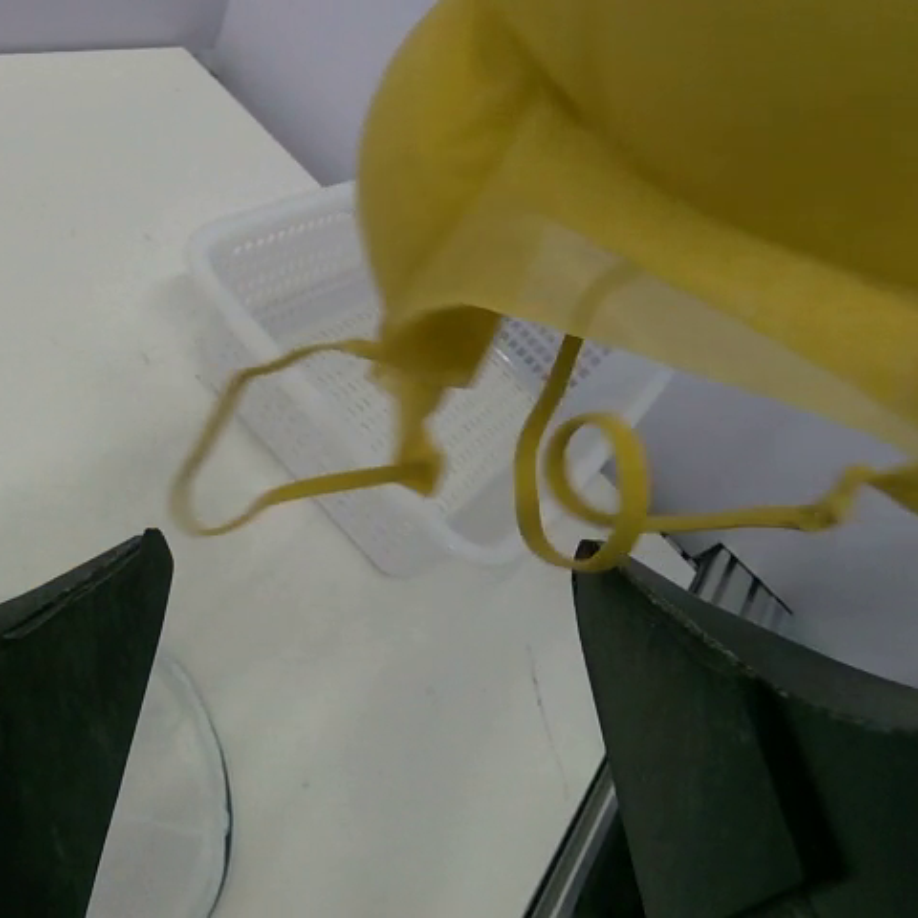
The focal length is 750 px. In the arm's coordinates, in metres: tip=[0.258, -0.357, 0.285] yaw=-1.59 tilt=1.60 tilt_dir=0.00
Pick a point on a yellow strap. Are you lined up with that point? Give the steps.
Yellow strap: pixel (318, 486)
Going straight down, the gripper lands at: (90, 851)
Gap right in the picture: about 0.073 m
Gap up in the picture: about 0.211 m
Picture right, in the arm's axes = (cos(yaw), sin(yaw)) = (cos(-1.59), sin(-1.59)) = (-0.019, -1.000)
Picture up, in the arm's axes = (-sin(yaw), cos(yaw)) = (1.000, -0.019)
Move = gap right * picture right + gap up * picture up = 0.073 * (-0.019, -1.000) + 0.211 * (1.000, -0.019) = (0.210, -0.077) m
New position = tip + move = (0.258, -0.357) + (0.210, -0.077) = (0.468, -0.434) m
Length of the move = sqrt(0.210^2 + (-0.077)^2) = 0.224 m
Lined up (within 0.02 m)? 0.224 >= 0.02, so no
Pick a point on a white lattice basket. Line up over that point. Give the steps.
White lattice basket: pixel (280, 268)
Going straight down, the gripper lands at: (90, 851)
Gap right in the picture: about 0.012 m
Gap up in the picture: about 0.347 m
Picture right, in the arm's axes = (cos(yaw), sin(yaw)) = (cos(-1.59), sin(-1.59)) = (-0.019, -1.000)
Picture up, in the arm's axes = (-sin(yaw), cos(yaw)) = (1.000, -0.019)
Move = gap right * picture right + gap up * picture up = 0.012 * (-0.019, -1.000) + 0.347 * (1.000, -0.019) = (0.347, -0.019) m
New position = tip + move = (0.258, -0.357) + (0.347, -0.019) = (0.605, -0.376) m
Length of the move = sqrt(0.347^2 + (-0.019)^2) = 0.348 m
Lined up before the move (within 0.02 m)? 0.348 >= 0.02, so no
